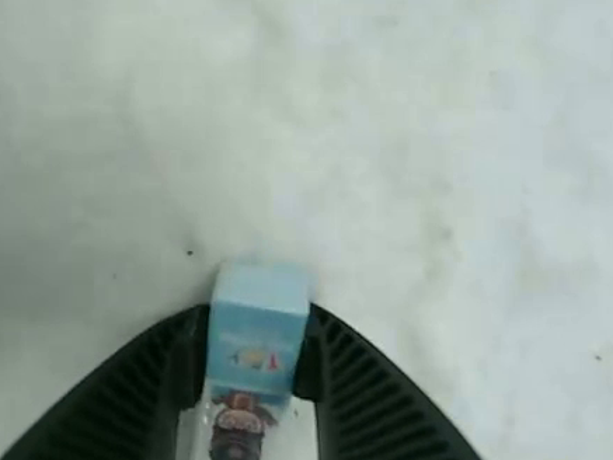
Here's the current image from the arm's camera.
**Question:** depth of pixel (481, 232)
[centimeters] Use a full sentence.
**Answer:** From where the picture was taken, pixel (481, 232) is about 13.0 centimetres away.

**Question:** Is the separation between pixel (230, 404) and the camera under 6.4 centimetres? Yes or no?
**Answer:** No

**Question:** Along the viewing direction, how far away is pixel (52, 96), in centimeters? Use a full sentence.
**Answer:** Seen from the camera, pixel (52, 96) lies at a depth of 12.0 centimetres.

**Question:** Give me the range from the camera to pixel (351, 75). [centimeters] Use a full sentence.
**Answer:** Looking through the camera, pixel (351, 75) is about 12.0 centimetres away.

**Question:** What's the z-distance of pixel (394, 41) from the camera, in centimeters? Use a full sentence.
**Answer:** In camera coordinates, pixel (394, 41) has a depth of 11.8 centimetres.

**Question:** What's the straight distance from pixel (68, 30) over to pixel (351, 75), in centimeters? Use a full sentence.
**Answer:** Taking depth into account, pixel (68, 30) and pixel (351, 75) are 5.3 centimetres apart.

